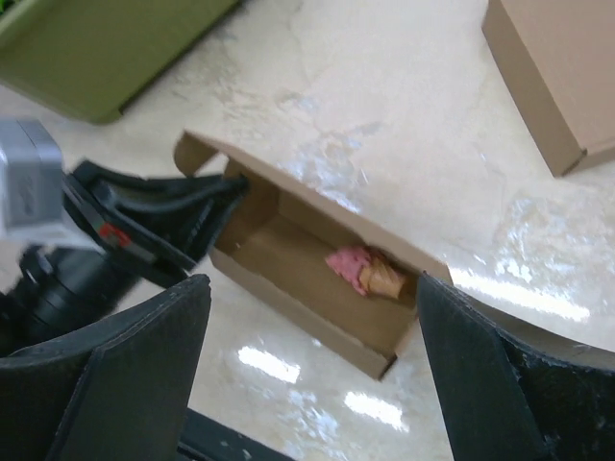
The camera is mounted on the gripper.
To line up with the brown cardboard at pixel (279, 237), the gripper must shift left.
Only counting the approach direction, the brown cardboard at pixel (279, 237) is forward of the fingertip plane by 16 centimeters.
